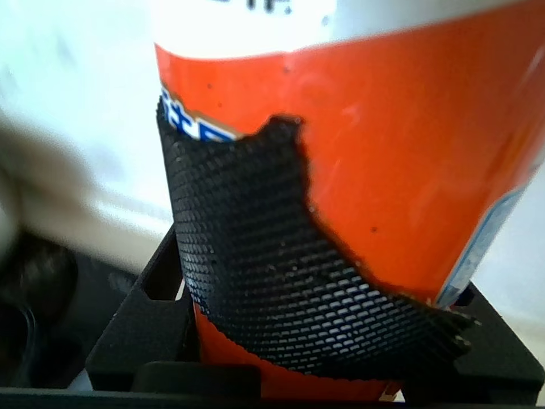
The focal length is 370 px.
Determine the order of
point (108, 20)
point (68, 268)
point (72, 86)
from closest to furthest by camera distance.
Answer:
1. point (108, 20)
2. point (72, 86)
3. point (68, 268)

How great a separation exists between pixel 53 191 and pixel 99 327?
0.672 feet

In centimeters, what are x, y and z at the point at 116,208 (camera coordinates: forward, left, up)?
(44.4, 18.9, -0.5)

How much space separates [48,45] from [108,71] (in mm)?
56

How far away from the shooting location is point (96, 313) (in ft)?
1.188

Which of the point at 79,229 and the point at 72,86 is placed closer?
the point at 72,86

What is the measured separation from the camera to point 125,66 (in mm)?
276

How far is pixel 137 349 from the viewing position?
75 millimetres

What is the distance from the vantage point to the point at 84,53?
0.916 feet

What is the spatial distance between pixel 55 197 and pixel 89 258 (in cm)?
11.7

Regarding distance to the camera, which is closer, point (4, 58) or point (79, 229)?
point (4, 58)

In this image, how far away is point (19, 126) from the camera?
0.387 m

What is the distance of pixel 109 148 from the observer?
0.366 meters

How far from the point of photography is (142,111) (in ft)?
1.018

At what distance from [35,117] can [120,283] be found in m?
0.189

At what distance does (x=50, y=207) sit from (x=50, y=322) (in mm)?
164

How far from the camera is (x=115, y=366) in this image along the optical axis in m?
0.071

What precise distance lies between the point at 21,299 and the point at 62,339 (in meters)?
0.072

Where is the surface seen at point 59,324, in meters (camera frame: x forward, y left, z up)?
(0.353, 0.208, -0.118)

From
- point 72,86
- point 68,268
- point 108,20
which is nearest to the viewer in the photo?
point 108,20

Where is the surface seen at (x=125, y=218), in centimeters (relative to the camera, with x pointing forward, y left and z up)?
(44.3, 17.8, -1.7)

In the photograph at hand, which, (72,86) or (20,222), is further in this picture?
(20,222)

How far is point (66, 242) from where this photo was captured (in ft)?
1.379
